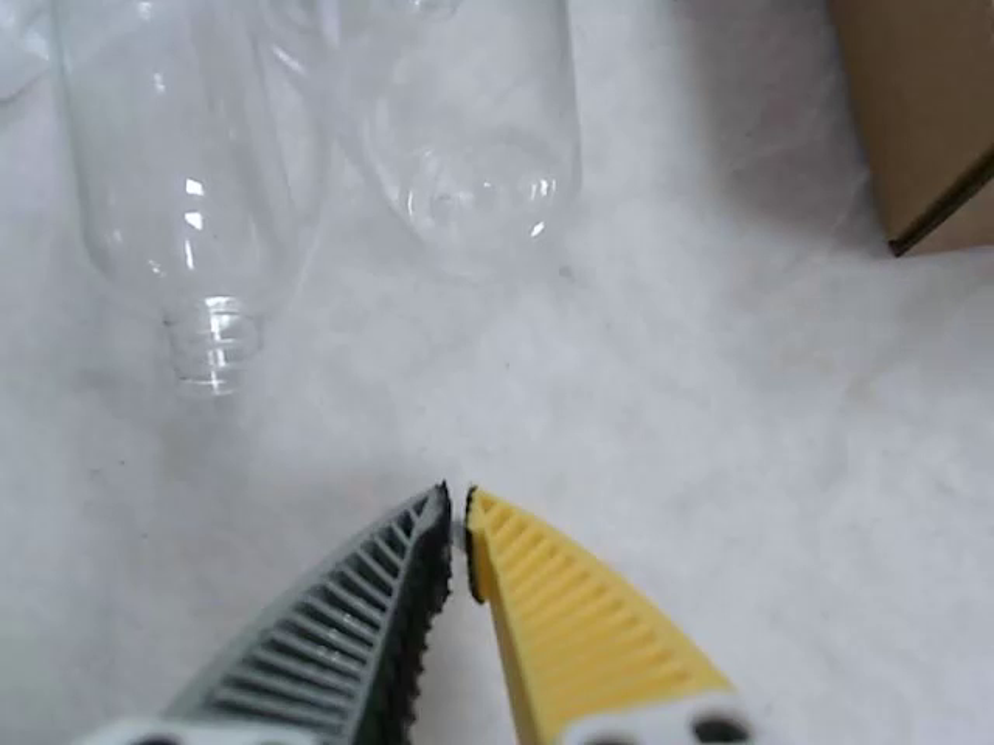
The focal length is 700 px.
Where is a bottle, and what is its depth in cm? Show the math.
Position in the image: (188, 210)
Edge pixels: (79, 209), (283, 169)
Size in the image = sqrt((283 - 79)^2 + (209 - 169)^2) = 208 px
True size: about 5.6 cm
Depth = focal length * true size / size in the image = 700 * 5.6 / 208 = 18.8 cm
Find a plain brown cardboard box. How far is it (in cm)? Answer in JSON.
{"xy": [920, 55], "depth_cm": 13.9}
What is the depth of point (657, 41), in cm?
18.1
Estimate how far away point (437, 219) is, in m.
0.175
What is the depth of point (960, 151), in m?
0.129
